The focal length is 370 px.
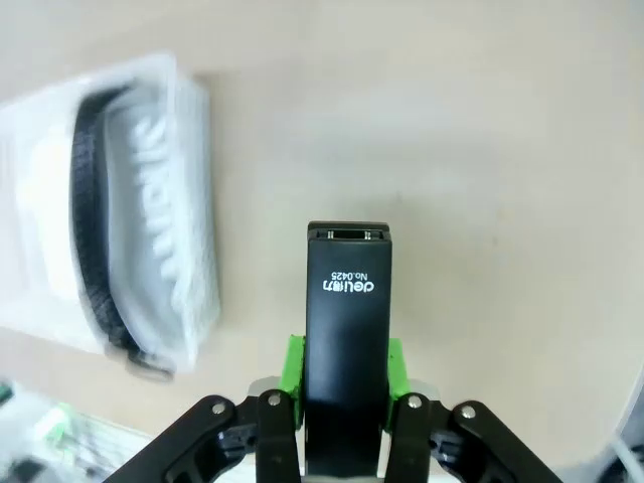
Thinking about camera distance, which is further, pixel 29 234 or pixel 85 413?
pixel 85 413

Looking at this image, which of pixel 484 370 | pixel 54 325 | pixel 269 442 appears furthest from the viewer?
pixel 54 325

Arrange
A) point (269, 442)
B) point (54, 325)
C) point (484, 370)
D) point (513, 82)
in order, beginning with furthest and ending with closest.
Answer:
point (54, 325), point (484, 370), point (513, 82), point (269, 442)

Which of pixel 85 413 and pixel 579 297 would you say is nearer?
pixel 579 297

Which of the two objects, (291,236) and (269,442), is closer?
(269,442)

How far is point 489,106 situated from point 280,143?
153 mm

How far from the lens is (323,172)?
0.855 feet

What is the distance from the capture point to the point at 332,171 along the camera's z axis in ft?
0.849

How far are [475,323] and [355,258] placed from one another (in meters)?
0.195

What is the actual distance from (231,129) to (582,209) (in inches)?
10.76

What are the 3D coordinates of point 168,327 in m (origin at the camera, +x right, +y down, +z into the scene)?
(-0.100, 0.051, 0.235)

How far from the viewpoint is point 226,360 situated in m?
0.328

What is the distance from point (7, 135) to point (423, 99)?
0.463 m

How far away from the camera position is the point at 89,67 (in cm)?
28.6

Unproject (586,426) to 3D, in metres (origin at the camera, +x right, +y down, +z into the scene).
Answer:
(0.267, 0.170, 0.260)

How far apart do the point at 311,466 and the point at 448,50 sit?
254 millimetres

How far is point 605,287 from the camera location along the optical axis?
22.8 cm

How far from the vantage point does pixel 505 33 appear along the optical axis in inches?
7.87

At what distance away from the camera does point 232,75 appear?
0.256m

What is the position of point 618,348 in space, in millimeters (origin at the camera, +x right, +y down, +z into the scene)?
(268, 84, 235)

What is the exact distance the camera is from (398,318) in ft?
0.905

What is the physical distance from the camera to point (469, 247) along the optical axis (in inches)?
9.83

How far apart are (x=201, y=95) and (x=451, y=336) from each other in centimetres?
27.0
